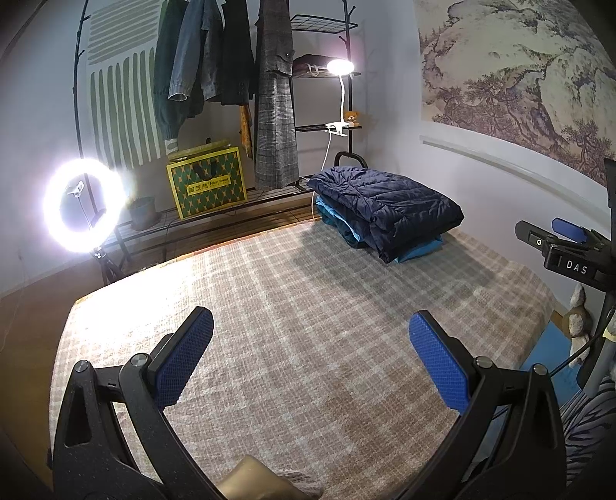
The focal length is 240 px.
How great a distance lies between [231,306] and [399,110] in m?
1.44

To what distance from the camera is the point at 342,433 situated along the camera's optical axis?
23.6cm

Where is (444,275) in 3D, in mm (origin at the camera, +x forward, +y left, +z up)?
(495, -322, -73)

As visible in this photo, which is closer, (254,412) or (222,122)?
(254,412)

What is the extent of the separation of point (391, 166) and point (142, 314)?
162.8 centimetres

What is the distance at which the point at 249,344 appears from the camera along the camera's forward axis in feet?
1.22

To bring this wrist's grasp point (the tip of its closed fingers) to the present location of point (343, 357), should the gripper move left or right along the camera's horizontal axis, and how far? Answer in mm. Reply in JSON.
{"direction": "right", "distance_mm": 55}

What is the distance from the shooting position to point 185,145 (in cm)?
101.2

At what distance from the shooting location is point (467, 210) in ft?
3.38

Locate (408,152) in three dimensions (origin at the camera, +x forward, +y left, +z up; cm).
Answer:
(132.6, -63.0, 58.1)

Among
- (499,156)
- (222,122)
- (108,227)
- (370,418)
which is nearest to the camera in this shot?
(370,418)

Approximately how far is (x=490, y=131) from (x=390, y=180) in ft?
2.18

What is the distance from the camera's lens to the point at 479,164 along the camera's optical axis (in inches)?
33.93

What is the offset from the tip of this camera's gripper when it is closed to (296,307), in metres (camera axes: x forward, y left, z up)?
(0.311, 0.023, -0.087)

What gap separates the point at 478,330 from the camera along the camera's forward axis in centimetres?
34.8

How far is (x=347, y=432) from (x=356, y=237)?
1.311 feet

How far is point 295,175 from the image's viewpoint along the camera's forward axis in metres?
1.10

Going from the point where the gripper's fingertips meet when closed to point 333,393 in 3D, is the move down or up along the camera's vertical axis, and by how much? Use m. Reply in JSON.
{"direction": "down", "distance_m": 0.180}

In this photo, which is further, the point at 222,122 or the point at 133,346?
the point at 222,122

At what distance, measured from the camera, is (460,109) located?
2.712ft

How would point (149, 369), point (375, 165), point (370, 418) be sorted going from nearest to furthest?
point (149, 369), point (370, 418), point (375, 165)

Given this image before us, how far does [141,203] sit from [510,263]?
151.9cm

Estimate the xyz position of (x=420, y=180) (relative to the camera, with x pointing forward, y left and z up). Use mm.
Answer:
(1311, -689, 398)

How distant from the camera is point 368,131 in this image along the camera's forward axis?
162.3 cm

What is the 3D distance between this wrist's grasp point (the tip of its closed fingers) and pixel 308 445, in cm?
24.4

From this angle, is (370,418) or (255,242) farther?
(255,242)

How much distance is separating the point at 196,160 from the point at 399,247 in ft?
2.90
